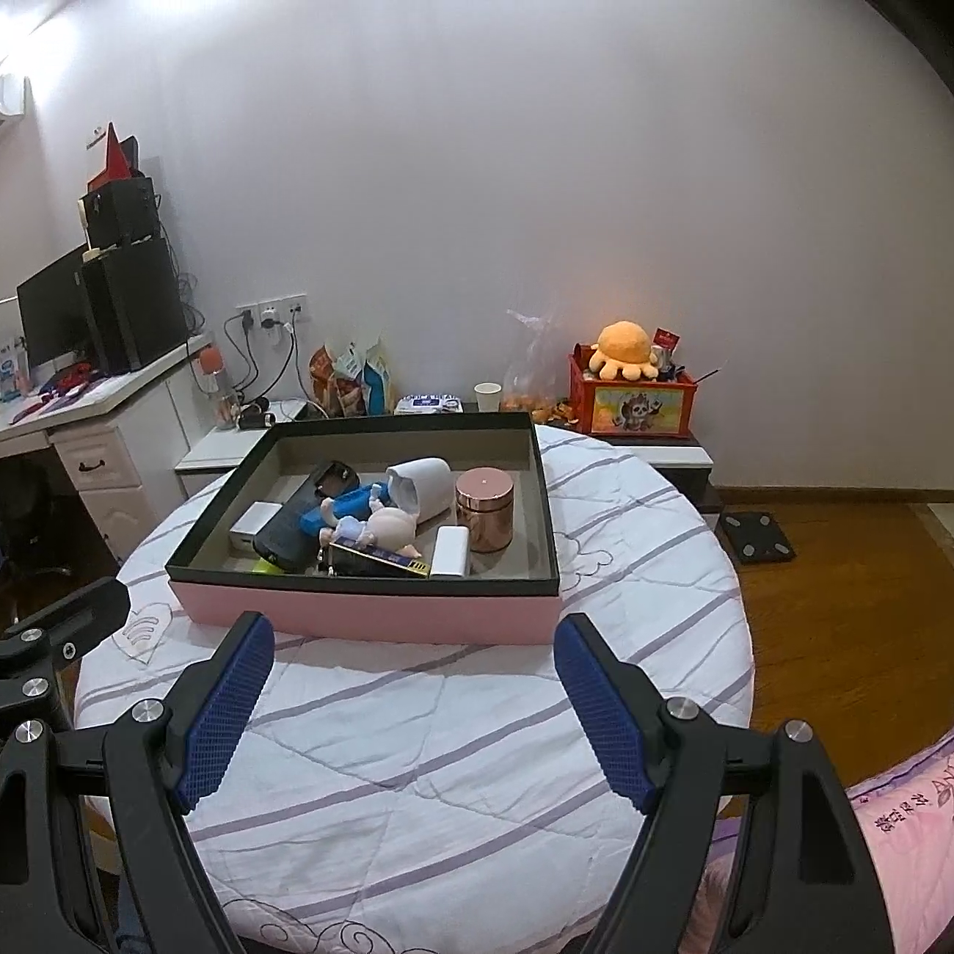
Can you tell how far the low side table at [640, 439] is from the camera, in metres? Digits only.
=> 1.097
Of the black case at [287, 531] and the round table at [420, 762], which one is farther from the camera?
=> black case
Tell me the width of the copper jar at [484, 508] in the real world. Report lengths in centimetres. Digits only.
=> 4.3
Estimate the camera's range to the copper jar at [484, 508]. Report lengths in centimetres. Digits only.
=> 33.7
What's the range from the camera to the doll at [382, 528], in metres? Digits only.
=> 0.345
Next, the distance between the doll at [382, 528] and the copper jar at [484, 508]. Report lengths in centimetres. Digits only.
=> 7.9
